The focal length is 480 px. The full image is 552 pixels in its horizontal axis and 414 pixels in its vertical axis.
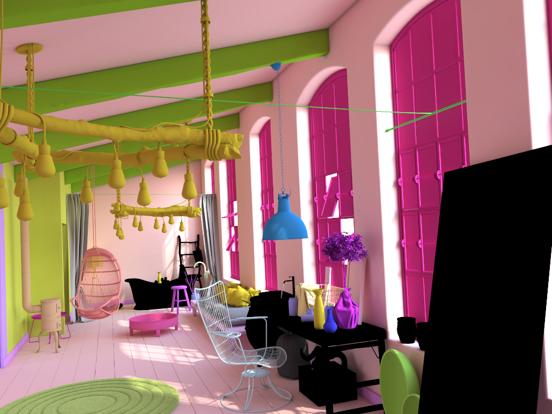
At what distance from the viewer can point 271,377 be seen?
230 inches

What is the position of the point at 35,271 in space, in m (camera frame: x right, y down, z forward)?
(-4.51, 1.11, 8.96)

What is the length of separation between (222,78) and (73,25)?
301 centimetres

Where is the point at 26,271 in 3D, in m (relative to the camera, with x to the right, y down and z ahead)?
(-3.98, 0.94, 7.62)

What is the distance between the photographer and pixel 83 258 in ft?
29.5

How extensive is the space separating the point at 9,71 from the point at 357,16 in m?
3.35

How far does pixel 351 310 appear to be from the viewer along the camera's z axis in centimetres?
458

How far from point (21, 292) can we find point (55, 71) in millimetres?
5371

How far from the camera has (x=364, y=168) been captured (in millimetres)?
4904

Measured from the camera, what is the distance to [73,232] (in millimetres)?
10442

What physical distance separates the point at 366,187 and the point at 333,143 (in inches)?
52.8

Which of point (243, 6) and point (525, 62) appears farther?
point (243, 6)

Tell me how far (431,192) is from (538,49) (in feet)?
4.97

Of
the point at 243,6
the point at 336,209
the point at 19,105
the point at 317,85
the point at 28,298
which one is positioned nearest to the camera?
the point at 243,6

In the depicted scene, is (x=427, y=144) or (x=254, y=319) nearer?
(x=427, y=144)

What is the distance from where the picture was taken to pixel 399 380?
4.28 meters

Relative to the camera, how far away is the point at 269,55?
17.5ft

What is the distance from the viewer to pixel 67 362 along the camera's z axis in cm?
697

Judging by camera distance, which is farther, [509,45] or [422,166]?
[422,166]

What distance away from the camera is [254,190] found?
8802mm

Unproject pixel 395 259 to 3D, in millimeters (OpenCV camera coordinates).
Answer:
(1166, 459, 4667)

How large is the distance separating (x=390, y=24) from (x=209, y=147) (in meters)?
2.44

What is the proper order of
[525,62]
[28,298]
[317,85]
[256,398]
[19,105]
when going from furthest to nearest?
[28,298]
[317,85]
[256,398]
[19,105]
[525,62]
